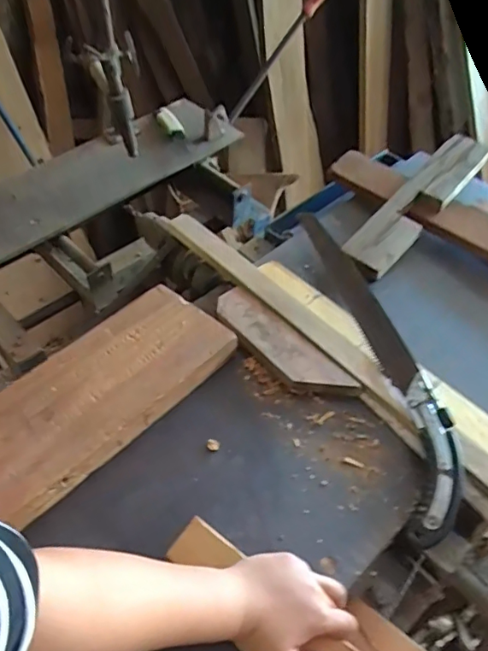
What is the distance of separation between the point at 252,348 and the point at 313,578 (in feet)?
0.989

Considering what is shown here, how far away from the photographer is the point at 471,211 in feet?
2.712

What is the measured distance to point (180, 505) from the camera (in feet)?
1.809

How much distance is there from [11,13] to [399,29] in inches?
45.43

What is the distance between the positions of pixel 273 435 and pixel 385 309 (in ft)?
0.872

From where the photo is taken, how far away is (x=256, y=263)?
2.618ft

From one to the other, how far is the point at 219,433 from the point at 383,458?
19.4 cm

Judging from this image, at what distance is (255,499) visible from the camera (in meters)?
0.563

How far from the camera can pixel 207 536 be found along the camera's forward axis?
1.693 feet

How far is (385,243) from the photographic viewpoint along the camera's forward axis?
2.613 feet

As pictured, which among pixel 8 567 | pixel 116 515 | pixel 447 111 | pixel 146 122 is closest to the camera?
pixel 8 567

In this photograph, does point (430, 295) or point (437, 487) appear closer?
point (437, 487)

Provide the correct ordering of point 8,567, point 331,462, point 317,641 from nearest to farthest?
1. point 8,567
2. point 317,641
3. point 331,462

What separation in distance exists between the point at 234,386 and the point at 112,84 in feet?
1.777

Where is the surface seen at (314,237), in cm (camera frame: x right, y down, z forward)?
(10.6, -13.2, 81.3)

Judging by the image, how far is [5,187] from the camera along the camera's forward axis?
98.6 cm

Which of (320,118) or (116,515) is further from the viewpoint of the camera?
(320,118)

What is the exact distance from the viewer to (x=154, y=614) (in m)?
0.338

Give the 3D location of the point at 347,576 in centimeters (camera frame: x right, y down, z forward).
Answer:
(10.6, 25.8, 51.8)

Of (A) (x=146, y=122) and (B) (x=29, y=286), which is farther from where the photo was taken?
(A) (x=146, y=122)

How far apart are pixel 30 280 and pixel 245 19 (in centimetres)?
112.3

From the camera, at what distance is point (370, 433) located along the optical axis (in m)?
0.622

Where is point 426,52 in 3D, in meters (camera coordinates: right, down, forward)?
(0.556, -0.833, 1.701)
